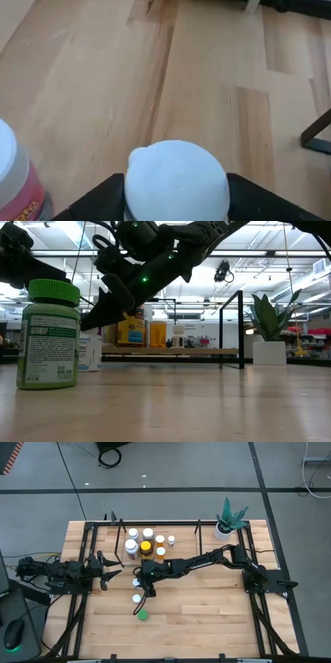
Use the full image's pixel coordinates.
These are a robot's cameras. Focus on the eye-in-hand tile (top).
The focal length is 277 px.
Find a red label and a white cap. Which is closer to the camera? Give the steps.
Red label: pixel (14, 213), depth ≈ 12.0 cm
White cap: pixel (177, 188), depth ≈ 9.7 cm
Depths: 9.7 < 12.0
Closer: white cap
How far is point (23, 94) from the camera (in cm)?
21.1
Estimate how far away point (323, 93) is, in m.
0.251
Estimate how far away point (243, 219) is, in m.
0.089
